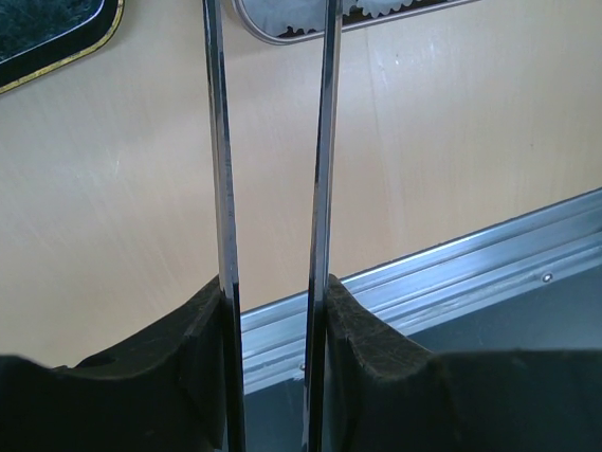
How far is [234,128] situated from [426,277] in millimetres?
207

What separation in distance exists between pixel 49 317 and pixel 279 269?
0.162m

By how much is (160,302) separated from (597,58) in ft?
1.140

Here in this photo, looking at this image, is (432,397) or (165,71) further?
(165,71)

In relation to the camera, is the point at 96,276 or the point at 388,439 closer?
the point at 388,439

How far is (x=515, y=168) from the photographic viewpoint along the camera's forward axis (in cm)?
31.7

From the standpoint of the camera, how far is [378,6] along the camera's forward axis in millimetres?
201

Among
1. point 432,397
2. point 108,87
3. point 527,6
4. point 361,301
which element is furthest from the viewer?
point 361,301

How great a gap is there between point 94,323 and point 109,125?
5.70 inches

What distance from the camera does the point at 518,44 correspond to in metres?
0.266

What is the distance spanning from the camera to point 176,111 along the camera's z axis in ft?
0.759

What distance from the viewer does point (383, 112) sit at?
265mm

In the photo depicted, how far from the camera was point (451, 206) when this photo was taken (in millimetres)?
319

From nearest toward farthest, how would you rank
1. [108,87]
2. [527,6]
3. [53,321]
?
[108,87]
[527,6]
[53,321]

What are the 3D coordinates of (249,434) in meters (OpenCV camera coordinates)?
(-0.050, 0.202, 0.393)

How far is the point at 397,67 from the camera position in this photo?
253 mm

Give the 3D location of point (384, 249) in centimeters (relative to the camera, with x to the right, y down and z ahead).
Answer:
(6.5, 1.8, 32.3)

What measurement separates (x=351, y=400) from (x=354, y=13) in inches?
7.35

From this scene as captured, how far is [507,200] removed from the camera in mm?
331

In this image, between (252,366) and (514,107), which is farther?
(252,366)

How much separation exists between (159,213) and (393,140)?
0.159 meters

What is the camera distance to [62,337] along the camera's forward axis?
286 millimetres

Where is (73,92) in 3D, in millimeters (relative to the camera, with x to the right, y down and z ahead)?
(-118, -69, 213)
